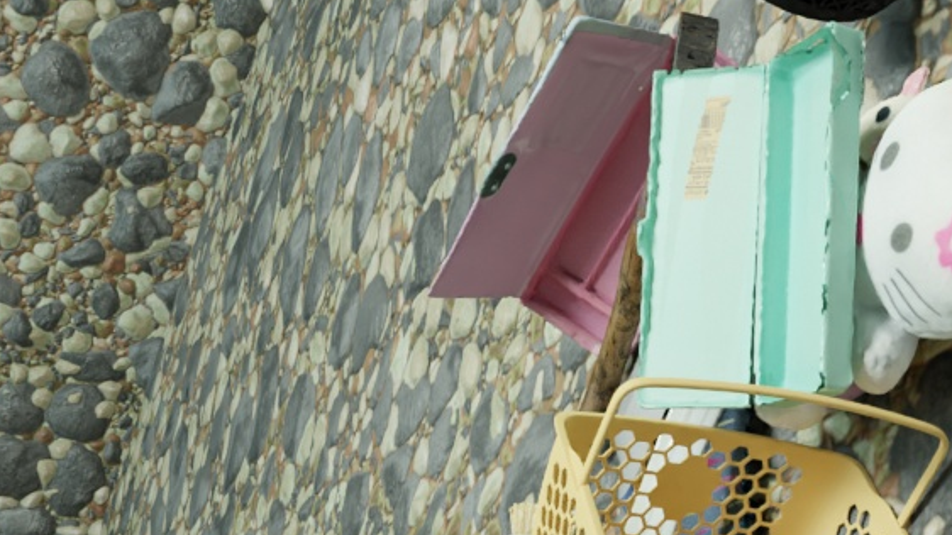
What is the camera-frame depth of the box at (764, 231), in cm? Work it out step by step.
Opposite edges: (825, 24), (810, 392)
Physical size across the view ≈ 19.0 cm
Size in pixels = √((825 − 810)² + (392 − 24)²) = 368 px
Focal length ≈ 1550 px
Depth = focal length × physical size / size in pixels = 1550 × 19.0 / 368 = 80.0 cm
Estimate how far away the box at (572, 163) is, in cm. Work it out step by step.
Opposite edges: (705, 19), (576, 341)
Physical size across the view ≈ 23.4 cm
Size in pixels = √((705 − 576)² + (341 − 19)²) = 347 px
Depth = focal length × physical size / size in pixels = 1550 × 23.4 / 347 = 104.5 cm
